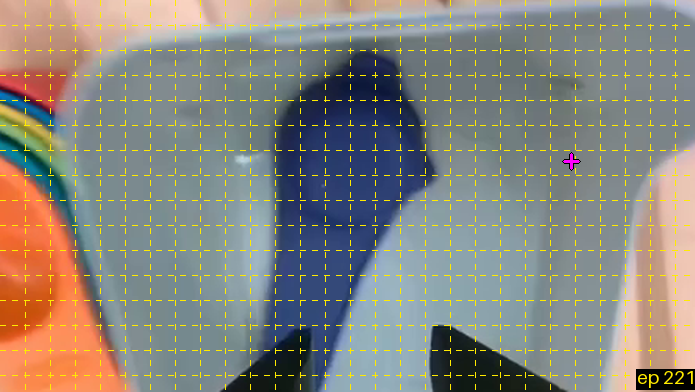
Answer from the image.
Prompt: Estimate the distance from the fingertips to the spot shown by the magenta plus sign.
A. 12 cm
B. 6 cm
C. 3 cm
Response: A.

